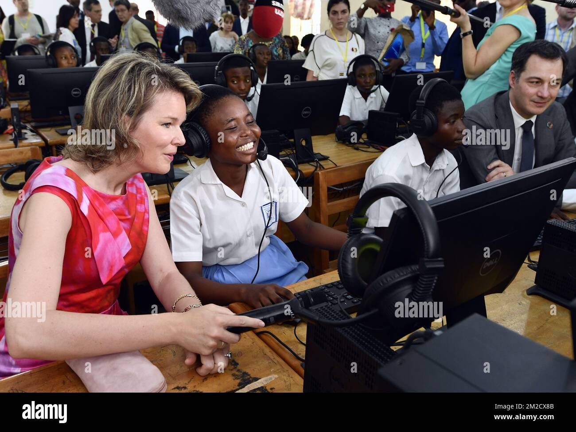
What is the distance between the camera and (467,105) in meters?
2.51

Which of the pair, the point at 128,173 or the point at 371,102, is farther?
the point at 371,102

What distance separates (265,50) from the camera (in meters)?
3.70

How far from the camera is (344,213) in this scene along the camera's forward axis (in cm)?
286

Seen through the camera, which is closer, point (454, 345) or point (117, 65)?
point (454, 345)

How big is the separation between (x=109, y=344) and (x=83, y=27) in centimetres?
600

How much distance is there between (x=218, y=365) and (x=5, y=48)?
504 cm

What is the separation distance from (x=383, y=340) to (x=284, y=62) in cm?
306

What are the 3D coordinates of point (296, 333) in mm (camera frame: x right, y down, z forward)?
(18, 260, 1084)

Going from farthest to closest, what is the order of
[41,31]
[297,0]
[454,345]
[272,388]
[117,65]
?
[297,0]
[41,31]
[117,65]
[272,388]
[454,345]

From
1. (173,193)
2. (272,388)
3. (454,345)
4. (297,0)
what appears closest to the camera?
(454,345)

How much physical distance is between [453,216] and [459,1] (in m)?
3.74

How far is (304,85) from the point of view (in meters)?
2.29

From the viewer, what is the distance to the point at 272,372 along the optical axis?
0.94m

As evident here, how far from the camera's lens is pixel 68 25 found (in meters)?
5.61

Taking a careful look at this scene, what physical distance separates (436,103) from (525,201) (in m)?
1.01

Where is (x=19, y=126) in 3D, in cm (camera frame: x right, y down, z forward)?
(-145, -48, 263)

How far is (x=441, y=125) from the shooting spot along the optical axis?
1.82 metres

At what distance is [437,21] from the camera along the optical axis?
14.6ft

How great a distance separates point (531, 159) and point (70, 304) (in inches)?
66.9

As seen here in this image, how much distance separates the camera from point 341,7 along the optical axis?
13.0 feet

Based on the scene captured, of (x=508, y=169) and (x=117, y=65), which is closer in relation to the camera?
(x=117, y=65)

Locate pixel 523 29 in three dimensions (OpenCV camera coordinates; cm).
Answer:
(108, -85, 224)
